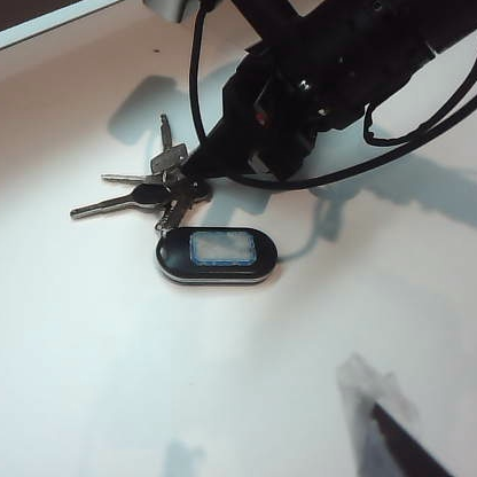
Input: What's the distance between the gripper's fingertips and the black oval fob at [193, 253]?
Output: roughly 0.199 m
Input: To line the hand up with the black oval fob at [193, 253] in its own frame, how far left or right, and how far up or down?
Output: right 0.004 m and down 0.088 m
